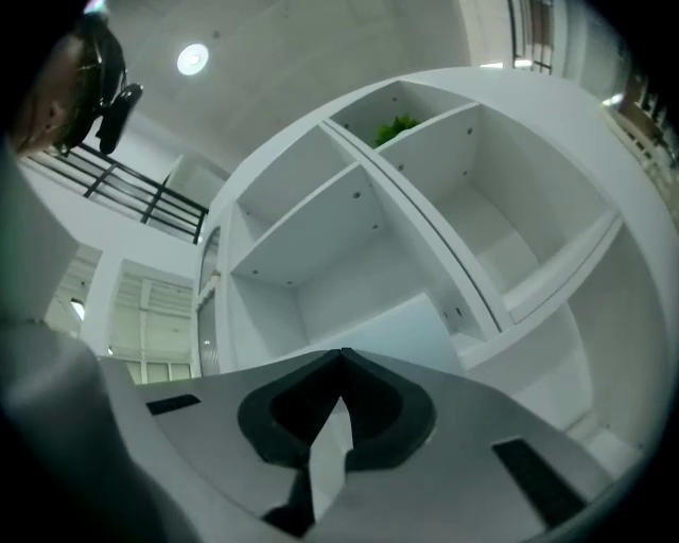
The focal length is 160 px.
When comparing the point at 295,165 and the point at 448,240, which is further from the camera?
the point at 295,165

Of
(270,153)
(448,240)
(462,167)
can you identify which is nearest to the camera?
(448,240)

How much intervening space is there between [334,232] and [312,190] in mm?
296

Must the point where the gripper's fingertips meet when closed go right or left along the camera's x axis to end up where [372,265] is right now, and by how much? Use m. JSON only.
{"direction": "right", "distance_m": 0.092}

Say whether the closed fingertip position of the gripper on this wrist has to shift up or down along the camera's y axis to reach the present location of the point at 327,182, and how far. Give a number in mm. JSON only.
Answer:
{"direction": "up", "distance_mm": 211}

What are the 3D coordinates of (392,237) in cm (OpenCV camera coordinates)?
(13.9, -9.3, 42.5)

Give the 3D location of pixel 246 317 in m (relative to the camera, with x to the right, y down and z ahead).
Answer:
(-0.221, 0.109, 0.334)

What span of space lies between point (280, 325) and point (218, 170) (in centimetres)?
355.1

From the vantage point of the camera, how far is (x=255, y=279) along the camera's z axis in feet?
1.350

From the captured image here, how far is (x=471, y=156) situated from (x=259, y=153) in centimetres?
192.1

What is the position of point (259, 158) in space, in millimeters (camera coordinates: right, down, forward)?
(-818, -1119, 1303)

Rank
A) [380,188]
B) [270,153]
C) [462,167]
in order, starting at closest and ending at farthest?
[380,188], [462,167], [270,153]

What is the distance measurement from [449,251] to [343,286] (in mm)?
334

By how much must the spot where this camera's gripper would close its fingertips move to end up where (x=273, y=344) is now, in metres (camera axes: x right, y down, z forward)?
(-0.161, 0.127, 0.250)

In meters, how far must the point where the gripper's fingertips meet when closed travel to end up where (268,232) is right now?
0.281

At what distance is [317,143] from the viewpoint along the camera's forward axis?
424mm

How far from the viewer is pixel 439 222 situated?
0.159 metres

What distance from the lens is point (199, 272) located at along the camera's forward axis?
1.544ft

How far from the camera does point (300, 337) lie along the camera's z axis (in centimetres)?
44.7

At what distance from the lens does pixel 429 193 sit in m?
0.351

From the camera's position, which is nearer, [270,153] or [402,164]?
[402,164]

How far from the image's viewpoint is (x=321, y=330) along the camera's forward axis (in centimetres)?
45.1

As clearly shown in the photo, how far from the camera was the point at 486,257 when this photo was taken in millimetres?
299

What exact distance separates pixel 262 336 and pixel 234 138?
12.213ft

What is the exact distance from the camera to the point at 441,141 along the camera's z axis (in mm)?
229

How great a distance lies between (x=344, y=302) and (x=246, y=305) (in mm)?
254

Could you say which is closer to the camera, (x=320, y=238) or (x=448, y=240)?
(x=448, y=240)
